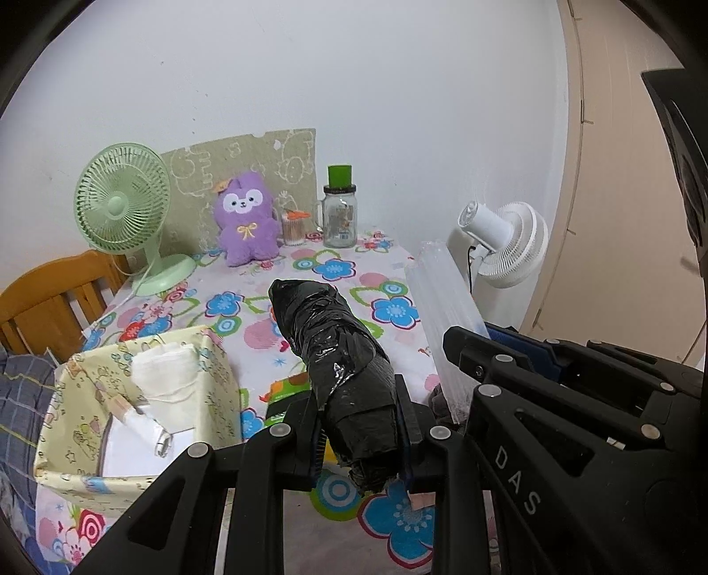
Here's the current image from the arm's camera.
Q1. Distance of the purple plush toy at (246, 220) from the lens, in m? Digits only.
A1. 0.527

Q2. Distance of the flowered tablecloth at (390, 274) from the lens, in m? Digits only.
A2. 0.510

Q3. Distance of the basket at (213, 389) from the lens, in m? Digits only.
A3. 0.184

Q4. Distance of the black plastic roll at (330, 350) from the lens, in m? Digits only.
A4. 0.096

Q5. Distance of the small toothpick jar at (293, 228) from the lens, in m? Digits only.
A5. 0.612

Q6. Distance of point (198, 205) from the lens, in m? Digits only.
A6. 0.568

